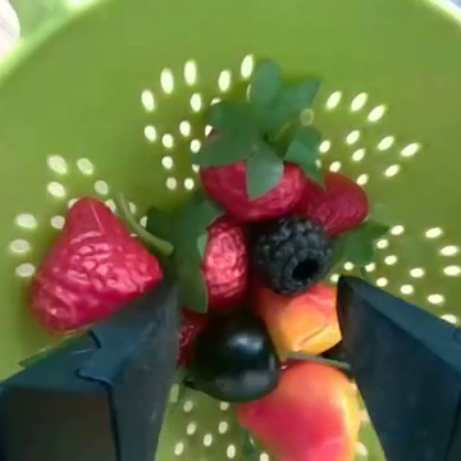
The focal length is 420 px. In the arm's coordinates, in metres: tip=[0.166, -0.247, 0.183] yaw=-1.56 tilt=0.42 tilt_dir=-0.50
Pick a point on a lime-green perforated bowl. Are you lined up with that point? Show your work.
Lime-green perforated bowl: at (78, 126)
Where the gripper would land: (255, 293)
Gap right in the picture ~ -0.046 m
Gap up in the picture ~ 0.041 m
Picture right, in the arm's axes = (cos(yaw), sin(yaw)) = (cos(-1.56), sin(-1.56)) = (0.011, -1.000)
Picture up, in the arm's axes = (-sin(yaw), cos(yaw)) = (1.000, 0.011)
Move = gap right * picture right + gap up * picture up = -0.046 * (0.011, -1.000) + 0.041 * (1.000, 0.011) = (0.040, 0.046) m
Target = tip + move = (0.166, -0.247) + (0.040, 0.046) = (0.206, -0.201) m
Distance to move = sqrt(0.040**2 + 0.046**2) = 0.061 m
Lined up (within 0.02 m)? 0.061 >= 0.02, so no
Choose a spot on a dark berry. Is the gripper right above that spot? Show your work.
Dark berry: at (291, 249)
Where the gripper would land: (255, 293)
Gap right in the picture ~ 0.007 m
Gap up in the picture ~ 0.013 m
Picture right, in the arm's axes = (cos(yaw), sin(yaw)) = (cos(-1.56), sin(-1.56)) = (0.011, -1.000)
Picture up, in the arm's axes = (-sin(yaw), cos(yaw)) = (1.000, 0.011)
Move = gap right * picture right + gap up * picture up = 0.007 * (0.011, -1.000) + 0.013 * (1.000, 0.011) = (0.013, -0.007) m
Target = tip + move = (0.166, -0.247) + (0.013, -0.007) = (0.179, -0.254) m
Distance to move = sqrt(0.013**2 + (-0.007)**2) = 0.015 m
Lined up (within 0.02 m)? 0.015 < 0.02, so yes
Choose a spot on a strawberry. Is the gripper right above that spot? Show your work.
Strawberry: at (100, 269)
Where the gripper would land: (255, 293)
Gap right in the picture ~ -0.041 m
Gap up in the picture ~ 0.008 m
Picture right, in the arm's axes = (cos(yaw), sin(yaw)) = (cos(-1.56), sin(-1.56)) = (0.011, -1.000)
Picture up, in the arm's axes = (-sin(yaw), cos(yaw)) = (1.000, 0.011)
Move = gap right * picture right + gap up * picture up = -0.041 * (0.011, -1.000) + 0.008 * (1.000, 0.011) = (0.008, 0.041) m
Target = tip + move = (0.166, -0.247) + (0.008, 0.041) = (0.174, -0.206) m
Distance to move = sqrt(0.008**2 + 0.041**2) = 0.042 m
Lined up (within 0.02 m)? 0.042 >= 0.02, so no
